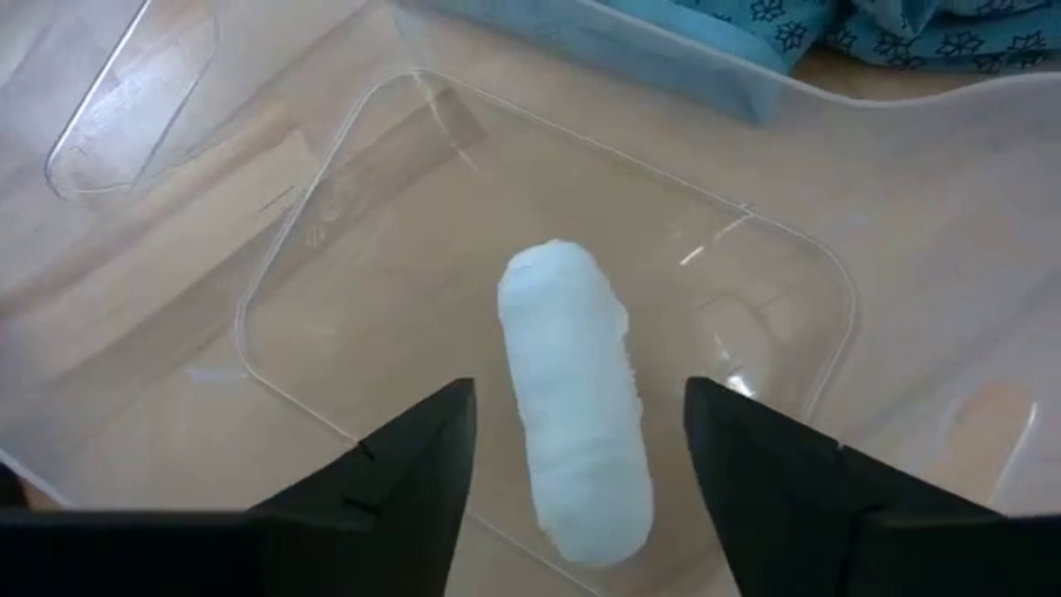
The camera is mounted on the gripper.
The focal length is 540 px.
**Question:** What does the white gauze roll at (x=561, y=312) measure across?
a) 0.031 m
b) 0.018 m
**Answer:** a

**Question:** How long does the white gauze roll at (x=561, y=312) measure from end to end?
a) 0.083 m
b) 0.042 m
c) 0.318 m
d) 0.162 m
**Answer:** a

